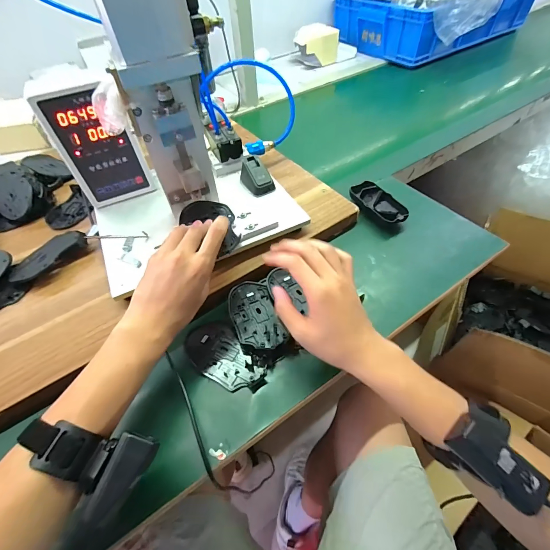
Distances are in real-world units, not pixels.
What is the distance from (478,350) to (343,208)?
1.469 feet

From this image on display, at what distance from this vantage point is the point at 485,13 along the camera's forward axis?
0.88 metres

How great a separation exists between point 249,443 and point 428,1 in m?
1.18

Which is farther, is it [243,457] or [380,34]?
[380,34]

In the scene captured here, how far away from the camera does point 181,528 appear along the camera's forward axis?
1.312 ft

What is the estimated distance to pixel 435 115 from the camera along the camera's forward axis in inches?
37.43

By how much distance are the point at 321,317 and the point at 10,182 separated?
61.9 centimetres

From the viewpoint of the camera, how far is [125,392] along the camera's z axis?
0.954 feet

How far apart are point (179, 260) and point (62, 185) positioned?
0.46m

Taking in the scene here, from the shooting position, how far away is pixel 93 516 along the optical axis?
252 millimetres

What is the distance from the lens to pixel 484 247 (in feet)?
1.64

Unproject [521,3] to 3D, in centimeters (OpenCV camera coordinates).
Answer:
(84.7, -93.3, 105.6)

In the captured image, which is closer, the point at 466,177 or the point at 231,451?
the point at 231,451

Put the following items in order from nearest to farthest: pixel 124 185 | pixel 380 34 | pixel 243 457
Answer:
pixel 124 185 → pixel 243 457 → pixel 380 34

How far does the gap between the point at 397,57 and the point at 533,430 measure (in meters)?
1.06

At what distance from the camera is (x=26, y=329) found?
1.349ft

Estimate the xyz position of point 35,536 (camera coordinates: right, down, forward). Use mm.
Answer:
(-180, 196, 230)

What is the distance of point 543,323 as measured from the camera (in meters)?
0.77

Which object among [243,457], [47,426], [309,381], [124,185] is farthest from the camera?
[243,457]

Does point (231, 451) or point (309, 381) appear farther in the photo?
point (309, 381)

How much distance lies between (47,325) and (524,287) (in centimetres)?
109.1

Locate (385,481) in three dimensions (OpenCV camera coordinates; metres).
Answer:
(0.156, 0.291, 0.433)

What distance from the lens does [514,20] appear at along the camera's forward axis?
1.09 m
